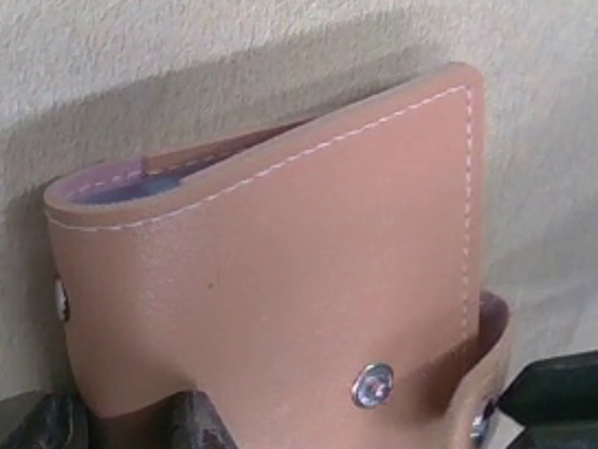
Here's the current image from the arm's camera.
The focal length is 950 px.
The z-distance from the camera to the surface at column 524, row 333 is 21.7 cm.
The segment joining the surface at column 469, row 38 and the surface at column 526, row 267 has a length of 5.7 cm.
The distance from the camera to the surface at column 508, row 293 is 20.9 cm.
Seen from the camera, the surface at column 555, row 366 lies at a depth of 17.1 cm.
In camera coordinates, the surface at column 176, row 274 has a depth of 13.3 cm.
